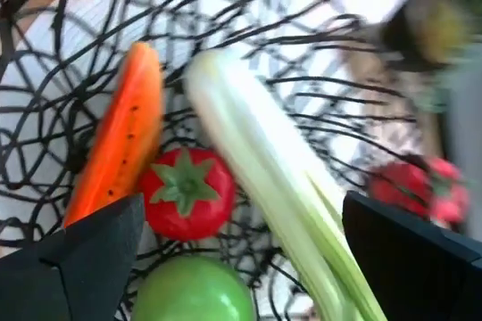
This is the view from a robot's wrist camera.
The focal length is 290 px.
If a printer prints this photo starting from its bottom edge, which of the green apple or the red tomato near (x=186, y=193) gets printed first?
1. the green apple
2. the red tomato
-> 1
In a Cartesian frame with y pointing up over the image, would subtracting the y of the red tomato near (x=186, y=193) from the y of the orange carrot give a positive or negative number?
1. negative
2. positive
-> 2
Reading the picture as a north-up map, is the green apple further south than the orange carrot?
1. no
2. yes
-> 2
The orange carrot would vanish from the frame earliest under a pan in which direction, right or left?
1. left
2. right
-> 2
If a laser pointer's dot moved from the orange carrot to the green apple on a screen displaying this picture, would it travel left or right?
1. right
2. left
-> 1
